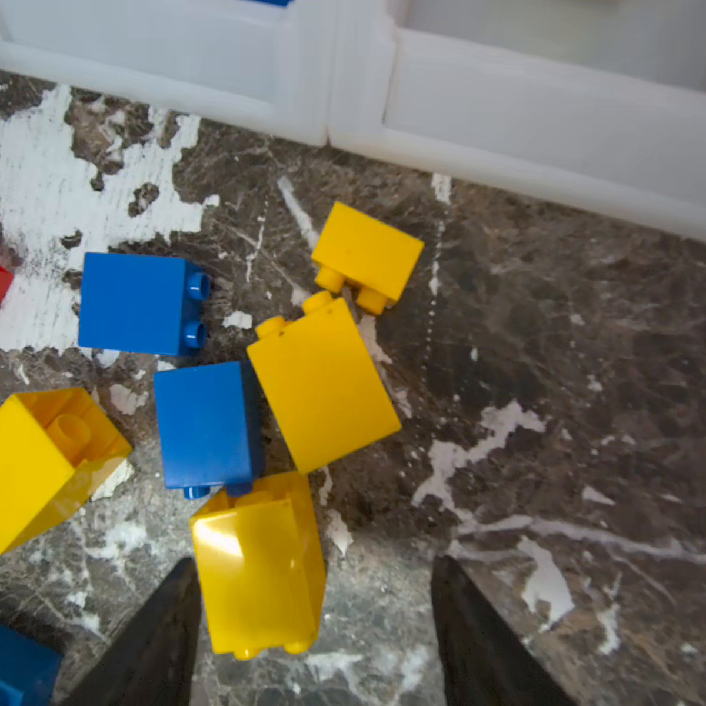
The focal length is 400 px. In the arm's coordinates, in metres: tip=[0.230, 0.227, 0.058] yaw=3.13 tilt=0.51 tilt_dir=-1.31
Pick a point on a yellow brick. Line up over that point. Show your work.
Yellow brick: at (259, 562)
Going straight down, the gripper lands at: (329, 505)
Offset right in the picture ≈ -0.018 m
Offset up in the picture ≈ -0.007 m
Picture right, in the arm's axes = (cos(yaw), sin(yaw)) = (cos(3.13), sin(3.13)) = (-1.000, 0.012)
Picture up, in the arm's axes = (-sin(yaw), cos(yaw)) = (-0.012, -1.000)
Move = offset right × picture right + offset up × picture up = -0.018 × (-1.000, 0.012) + (-0.007) × (-0.012, -1.000) = (0.018, 0.007) m
New position = tip + move = (0.230, 0.227) + (0.018, 0.007) = (0.248, 0.234) m
Length of the move = √(0.018² + 0.007²) = 0.019 m
Lined up already (within 0.02 m)? 0.019 < 0.02, so yes
